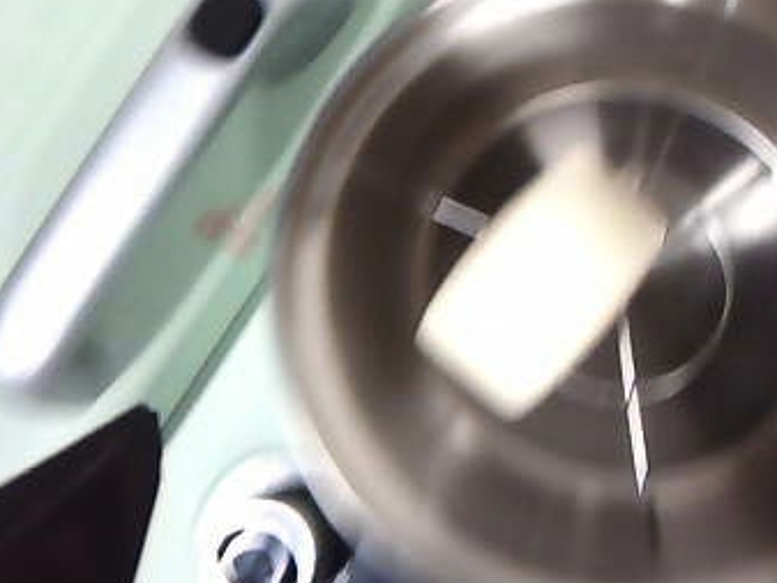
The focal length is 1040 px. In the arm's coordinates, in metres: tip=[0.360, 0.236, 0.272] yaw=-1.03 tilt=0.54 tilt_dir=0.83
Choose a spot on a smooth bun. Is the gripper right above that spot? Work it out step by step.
Smooth bun: pixel (540, 277)
Where the gripper would land: (575, 386)
Gap right in the image ≈ -0.006 m
Gap up in the image ≈ 0.025 m
Image right, in the arm's axes = (cos(yaw), sin(yaw)) = (cos(-1.03), sin(-1.03)) = (0.515, -0.857)
Image up, in the arm's axes = (-sin(yaw), cos(yaw)) = (0.857, 0.515)
Move = gap right * image right + gap up * image up = -0.006 * (0.515, -0.857) + 0.025 * (0.857, 0.515) = (0.018, 0.018) m
New position = tip + move = (0.360, 0.236) + (0.018, 0.018) = (0.378, 0.254) m
Length of the move = sqrt(0.018^2 + 0.018^2) = 0.025 m
Lined up (within 0.02 m)? 0.025 >= 0.02, so no
